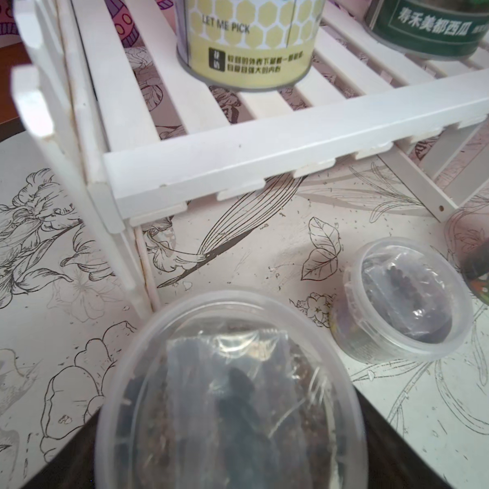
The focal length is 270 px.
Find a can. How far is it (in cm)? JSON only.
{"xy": [245, 45], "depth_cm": 11.7}
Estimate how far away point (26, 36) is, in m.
0.076
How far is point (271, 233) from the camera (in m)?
0.252
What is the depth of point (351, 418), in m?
0.077
